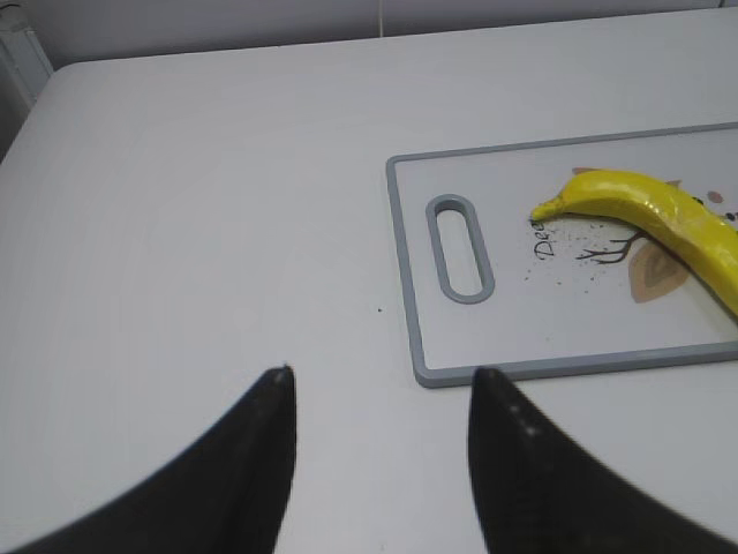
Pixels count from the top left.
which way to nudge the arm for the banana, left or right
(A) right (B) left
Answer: (A)
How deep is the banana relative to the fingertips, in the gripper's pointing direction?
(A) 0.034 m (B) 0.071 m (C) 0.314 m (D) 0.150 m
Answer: (C)
